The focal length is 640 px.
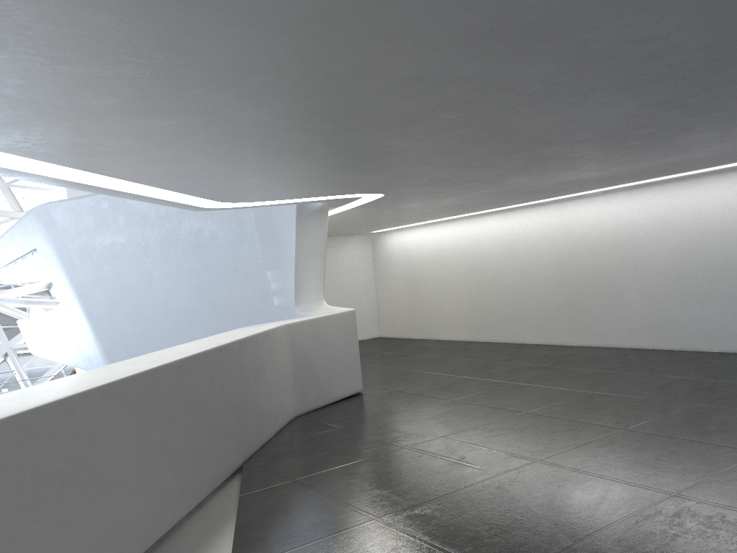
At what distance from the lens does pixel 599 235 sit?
15.9 meters

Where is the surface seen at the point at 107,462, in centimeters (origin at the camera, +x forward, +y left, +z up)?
(561, 229, -163)

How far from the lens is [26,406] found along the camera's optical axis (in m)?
4.80

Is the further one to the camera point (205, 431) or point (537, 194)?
point (537, 194)

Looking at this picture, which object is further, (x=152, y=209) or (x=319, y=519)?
(x=152, y=209)

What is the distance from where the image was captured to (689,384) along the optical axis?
35.8 ft

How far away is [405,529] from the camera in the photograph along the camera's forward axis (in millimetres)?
5983

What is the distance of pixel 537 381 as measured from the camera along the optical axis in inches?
489

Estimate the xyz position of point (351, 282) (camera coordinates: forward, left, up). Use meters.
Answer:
(23.18, 0.61, -0.22)

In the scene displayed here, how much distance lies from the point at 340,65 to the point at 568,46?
1682mm

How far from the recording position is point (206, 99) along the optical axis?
15.5 feet

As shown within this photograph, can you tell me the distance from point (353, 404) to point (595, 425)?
4622 millimetres

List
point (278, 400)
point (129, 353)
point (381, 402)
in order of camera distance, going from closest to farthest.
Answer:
point (278, 400), point (381, 402), point (129, 353)

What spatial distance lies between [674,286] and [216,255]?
38.3 feet

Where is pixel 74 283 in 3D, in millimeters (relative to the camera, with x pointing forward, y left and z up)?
(21017, 9681, -225)

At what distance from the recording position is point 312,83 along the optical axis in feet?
15.4

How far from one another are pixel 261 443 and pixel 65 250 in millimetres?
14636

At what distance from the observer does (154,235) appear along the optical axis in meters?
19.0

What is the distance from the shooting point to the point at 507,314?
18.6 meters

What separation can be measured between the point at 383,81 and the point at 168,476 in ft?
14.9

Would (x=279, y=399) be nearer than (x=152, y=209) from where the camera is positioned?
Yes

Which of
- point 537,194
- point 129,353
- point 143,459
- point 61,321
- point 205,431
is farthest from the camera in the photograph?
point 61,321

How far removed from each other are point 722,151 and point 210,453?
9273 millimetres
